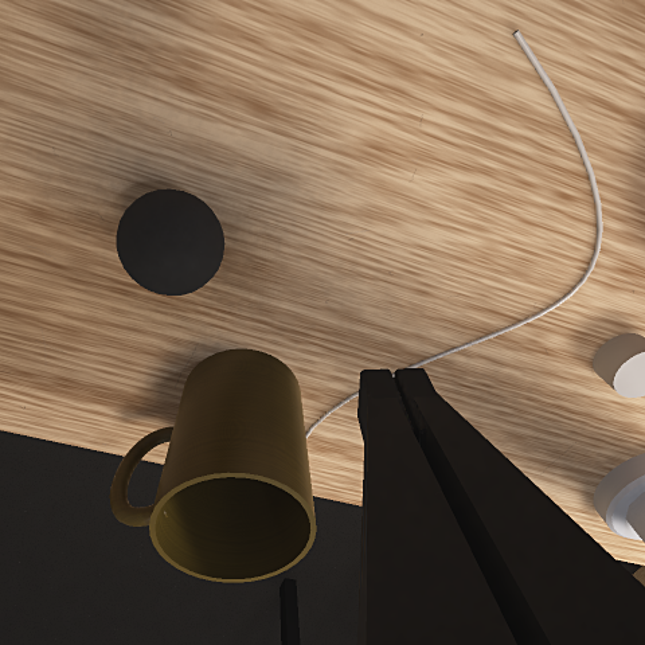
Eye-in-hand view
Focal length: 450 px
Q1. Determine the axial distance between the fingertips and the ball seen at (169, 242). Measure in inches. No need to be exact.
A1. ~4 in

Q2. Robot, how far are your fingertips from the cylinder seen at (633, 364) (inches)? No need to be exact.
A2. ~11 in

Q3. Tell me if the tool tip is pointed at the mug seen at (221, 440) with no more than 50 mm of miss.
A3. No

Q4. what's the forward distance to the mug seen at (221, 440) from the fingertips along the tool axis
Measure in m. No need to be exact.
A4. ~0.08 m

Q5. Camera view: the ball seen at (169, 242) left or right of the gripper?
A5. Left

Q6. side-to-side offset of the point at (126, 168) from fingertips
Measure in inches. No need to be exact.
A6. 4 in left

